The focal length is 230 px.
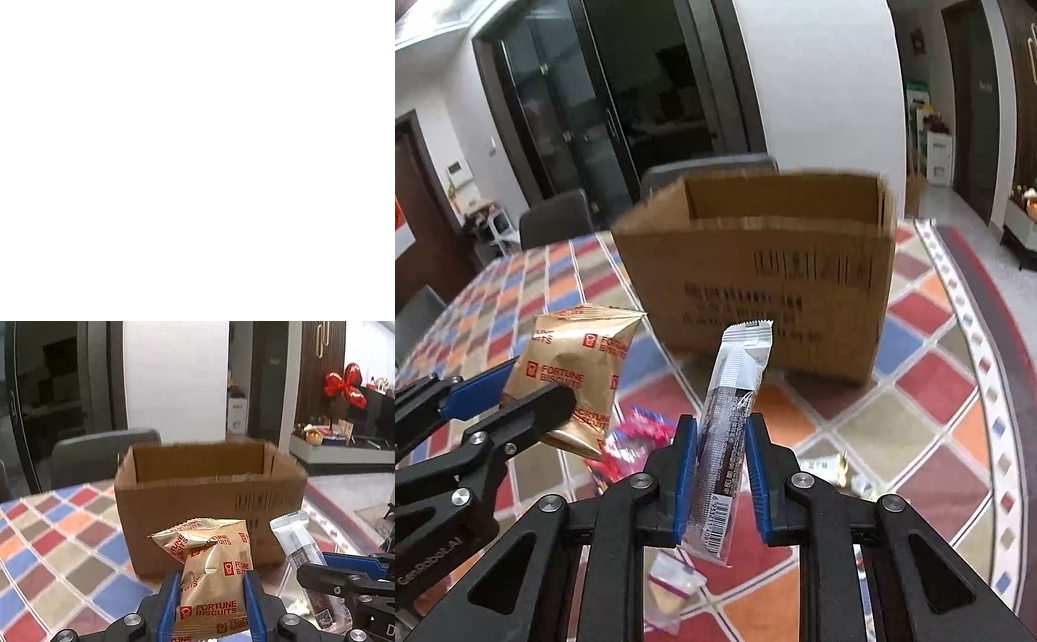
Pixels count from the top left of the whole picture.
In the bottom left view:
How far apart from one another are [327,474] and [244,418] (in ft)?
5.521

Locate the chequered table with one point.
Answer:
(9,564)

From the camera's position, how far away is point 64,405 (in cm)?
269.5

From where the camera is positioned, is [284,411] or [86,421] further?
[284,411]

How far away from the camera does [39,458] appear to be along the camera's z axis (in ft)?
9.369

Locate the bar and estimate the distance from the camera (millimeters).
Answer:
[302,549], 144 millimeters

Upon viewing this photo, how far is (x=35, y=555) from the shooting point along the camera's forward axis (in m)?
0.342

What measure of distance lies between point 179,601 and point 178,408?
1.302 metres

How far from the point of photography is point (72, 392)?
288.0cm

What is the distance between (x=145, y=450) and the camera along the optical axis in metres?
0.366

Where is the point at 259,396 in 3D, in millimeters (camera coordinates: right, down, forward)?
(902, -1315, 3239)

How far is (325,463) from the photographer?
220.0cm

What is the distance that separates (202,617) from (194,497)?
0.532 feet

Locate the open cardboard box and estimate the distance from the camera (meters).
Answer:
(210, 508), 0.258 meters

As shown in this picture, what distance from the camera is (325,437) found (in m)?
2.060

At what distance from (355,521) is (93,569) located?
192.5 centimetres

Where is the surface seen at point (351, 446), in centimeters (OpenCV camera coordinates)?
(175.1, -48.0, 219.7)

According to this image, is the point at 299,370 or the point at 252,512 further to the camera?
the point at 299,370

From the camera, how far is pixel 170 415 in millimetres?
1307

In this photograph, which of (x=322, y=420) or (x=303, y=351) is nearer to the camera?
(x=303, y=351)
